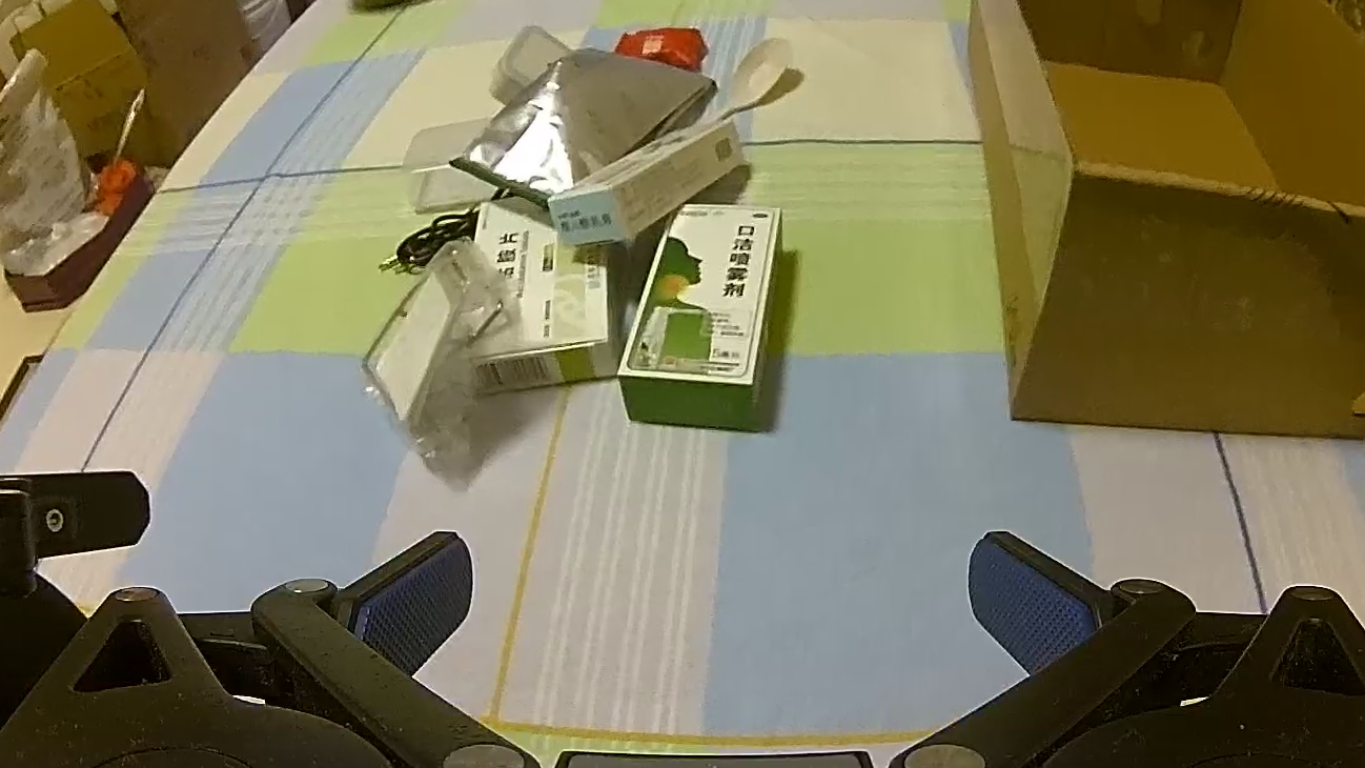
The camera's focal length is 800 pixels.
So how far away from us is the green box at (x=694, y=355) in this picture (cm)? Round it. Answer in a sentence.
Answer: The green box at (x=694, y=355) sits 33 centimetres from the camera.
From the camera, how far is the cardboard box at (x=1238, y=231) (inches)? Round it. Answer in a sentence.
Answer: From where the picture was taken, the cardboard box at (x=1238, y=231) is about 9 inches away.
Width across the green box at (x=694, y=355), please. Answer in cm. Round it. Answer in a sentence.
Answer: The green box at (x=694, y=355) is approximately 6 centimetres in width.
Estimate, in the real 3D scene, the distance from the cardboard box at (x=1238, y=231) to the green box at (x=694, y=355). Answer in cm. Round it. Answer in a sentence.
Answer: From the cardboard box at (x=1238, y=231) to the green box at (x=694, y=355) it is 22 centimetres.
